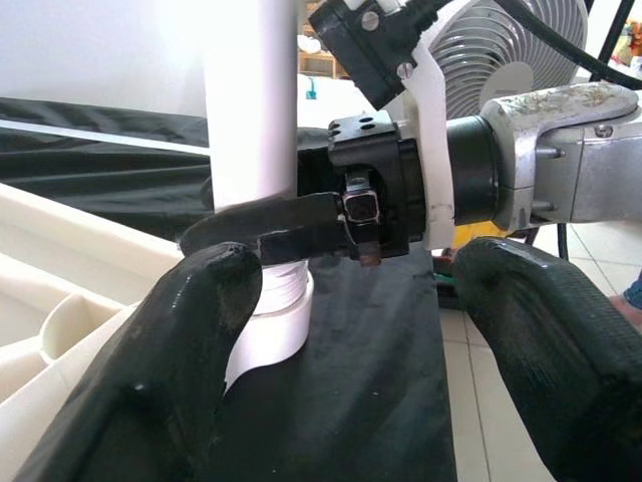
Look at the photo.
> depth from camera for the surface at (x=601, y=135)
Approx. 5.3 in.
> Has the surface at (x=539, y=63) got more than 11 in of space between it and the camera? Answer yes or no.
Yes.
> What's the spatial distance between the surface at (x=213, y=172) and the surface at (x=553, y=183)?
Approx. 5.0 in.
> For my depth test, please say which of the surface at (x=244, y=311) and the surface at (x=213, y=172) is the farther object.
The surface at (x=213, y=172).
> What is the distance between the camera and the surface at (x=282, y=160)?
Approx. 6.1 in.
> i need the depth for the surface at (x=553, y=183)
Approx. 5.6 in.
